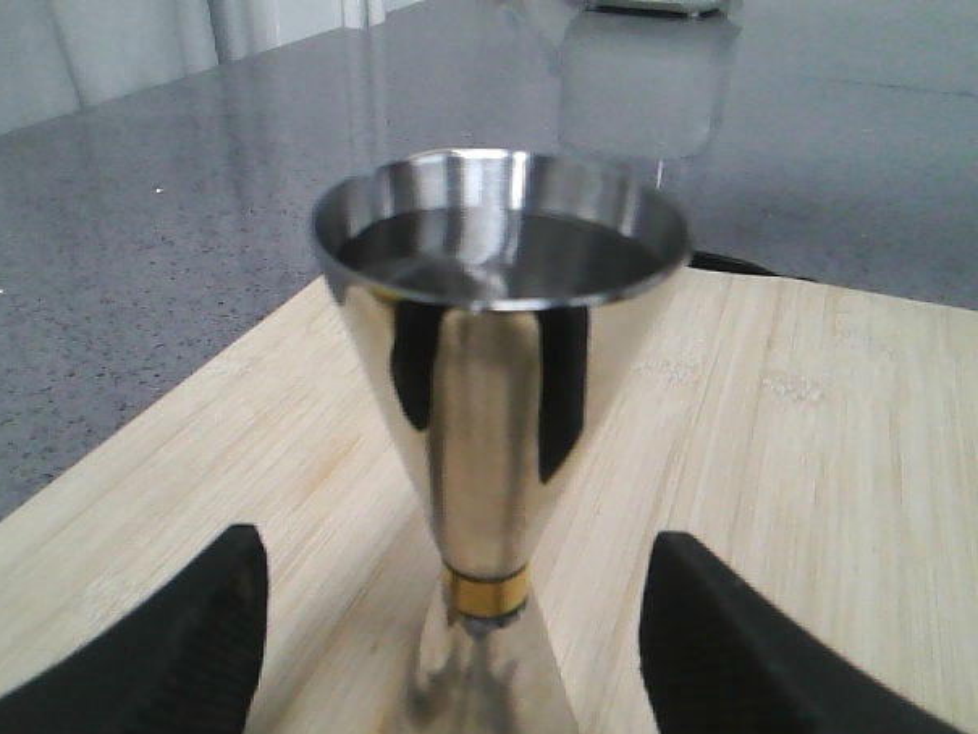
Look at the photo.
Measured at the fingertips, my distance to the jigger at column 495, row 278 is 45 mm.
